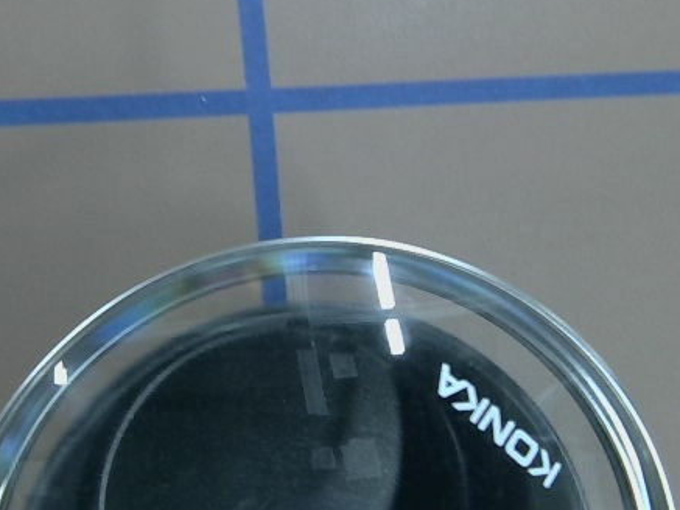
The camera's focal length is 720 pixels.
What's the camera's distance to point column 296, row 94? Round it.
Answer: It's about 30 centimetres away.
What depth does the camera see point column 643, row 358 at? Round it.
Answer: About 32 centimetres from the camera.
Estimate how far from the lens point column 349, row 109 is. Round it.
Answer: I'd say 30 centimetres.
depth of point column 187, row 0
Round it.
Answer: The depth is 29 centimetres.
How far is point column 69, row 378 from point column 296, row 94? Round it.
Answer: Just about 15 centimetres.
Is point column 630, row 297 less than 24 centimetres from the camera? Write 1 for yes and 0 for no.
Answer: 0
